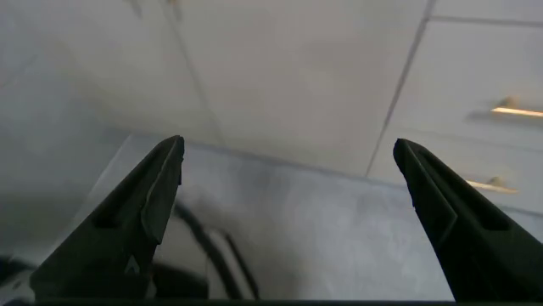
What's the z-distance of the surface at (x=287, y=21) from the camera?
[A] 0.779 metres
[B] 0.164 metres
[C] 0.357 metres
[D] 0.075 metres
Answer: C
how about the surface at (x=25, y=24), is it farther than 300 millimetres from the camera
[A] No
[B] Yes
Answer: B
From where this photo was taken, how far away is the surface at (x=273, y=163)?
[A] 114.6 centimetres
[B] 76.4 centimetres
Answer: B
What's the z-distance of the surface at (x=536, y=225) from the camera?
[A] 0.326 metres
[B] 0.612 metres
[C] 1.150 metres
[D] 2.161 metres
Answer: B
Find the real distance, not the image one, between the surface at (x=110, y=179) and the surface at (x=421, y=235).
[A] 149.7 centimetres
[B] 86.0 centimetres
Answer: B
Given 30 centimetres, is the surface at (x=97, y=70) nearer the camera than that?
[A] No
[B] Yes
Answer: A
